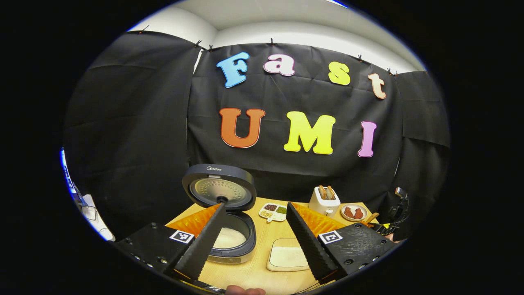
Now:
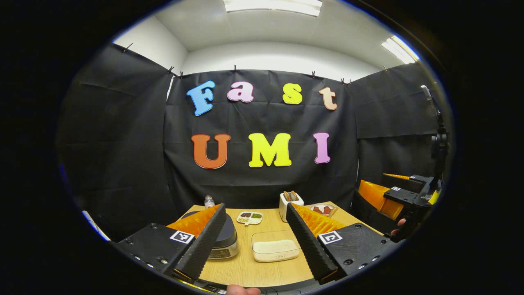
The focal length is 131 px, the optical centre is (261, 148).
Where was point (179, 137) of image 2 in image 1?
[206, 110]
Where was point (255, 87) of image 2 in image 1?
[296, 61]
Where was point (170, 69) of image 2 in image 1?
[197, 43]
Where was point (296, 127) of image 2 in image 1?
[342, 111]
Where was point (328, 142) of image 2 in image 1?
[374, 134]
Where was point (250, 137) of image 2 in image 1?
[289, 115]
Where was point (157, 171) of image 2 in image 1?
[177, 147]
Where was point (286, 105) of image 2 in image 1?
[332, 84]
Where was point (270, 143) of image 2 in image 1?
[311, 125]
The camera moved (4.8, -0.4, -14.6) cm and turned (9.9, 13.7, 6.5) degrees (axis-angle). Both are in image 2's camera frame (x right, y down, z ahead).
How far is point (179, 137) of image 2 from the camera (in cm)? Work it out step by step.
In image 1: (206, 110)
Lens distortion: too large to triangulate
Depth by eye ~ 89.9 cm
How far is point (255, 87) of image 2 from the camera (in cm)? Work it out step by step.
In image 1: (296, 61)
Lens distortion: too large to triangulate
Depth by eye ~ 103.7 cm
